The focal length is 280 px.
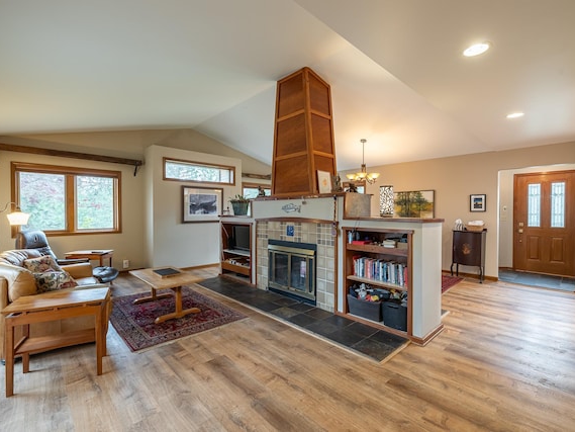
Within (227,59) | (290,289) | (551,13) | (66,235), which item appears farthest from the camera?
(66,235)

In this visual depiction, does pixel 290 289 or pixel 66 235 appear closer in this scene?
pixel 290 289

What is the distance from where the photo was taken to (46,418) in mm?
1809

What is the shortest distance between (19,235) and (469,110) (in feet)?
21.6

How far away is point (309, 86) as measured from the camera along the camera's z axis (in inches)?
159

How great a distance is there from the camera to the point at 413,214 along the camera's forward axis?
6418 mm

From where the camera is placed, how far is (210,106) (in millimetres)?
4971

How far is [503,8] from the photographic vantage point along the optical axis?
5.91 feet

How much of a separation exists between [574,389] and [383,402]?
59.8 inches

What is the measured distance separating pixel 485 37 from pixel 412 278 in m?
2.16

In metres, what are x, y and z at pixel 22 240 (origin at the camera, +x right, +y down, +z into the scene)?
(-3.93, 0.36, 4.12)

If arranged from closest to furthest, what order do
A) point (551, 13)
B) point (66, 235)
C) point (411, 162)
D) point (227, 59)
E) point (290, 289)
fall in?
point (551, 13) < point (227, 59) < point (290, 289) < point (66, 235) < point (411, 162)

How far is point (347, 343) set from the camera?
2.81 metres

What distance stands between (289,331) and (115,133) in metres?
5.34

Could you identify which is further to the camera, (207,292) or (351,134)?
(351,134)

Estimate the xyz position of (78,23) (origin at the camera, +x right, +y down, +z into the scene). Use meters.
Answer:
(-1.54, -1.42, 2.05)

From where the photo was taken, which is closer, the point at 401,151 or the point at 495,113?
the point at 495,113

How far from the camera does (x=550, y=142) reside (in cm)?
473

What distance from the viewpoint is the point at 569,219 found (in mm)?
5547

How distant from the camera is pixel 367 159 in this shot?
22.2 ft

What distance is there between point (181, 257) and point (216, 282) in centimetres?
154

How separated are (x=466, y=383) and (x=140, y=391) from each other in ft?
8.24

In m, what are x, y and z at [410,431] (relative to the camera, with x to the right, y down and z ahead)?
(0.76, 1.33, 1.70)
